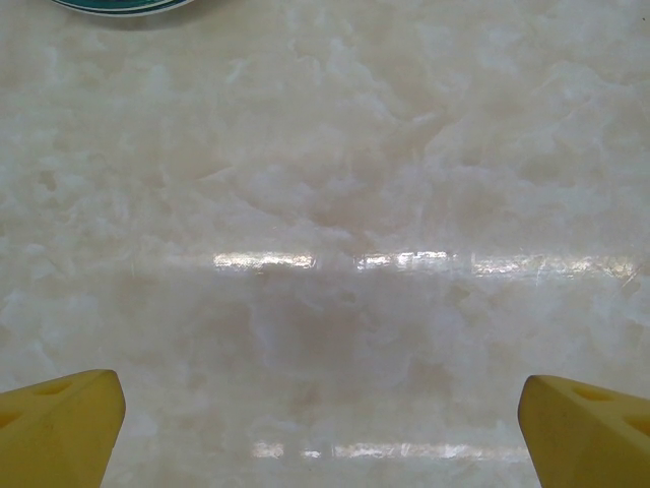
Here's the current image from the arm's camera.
In camera coordinates, the surface at <235, 434> has a depth of 249 mm.
Measured from the camera, the surface at <496, 262> is 241 mm away.
The photo places the surface at <324, 160> at a depth of 243 mm.
The scene depth at the surface at <80, 352> is 252 mm.
The depth of the surface at <339, 286> is 245 mm.
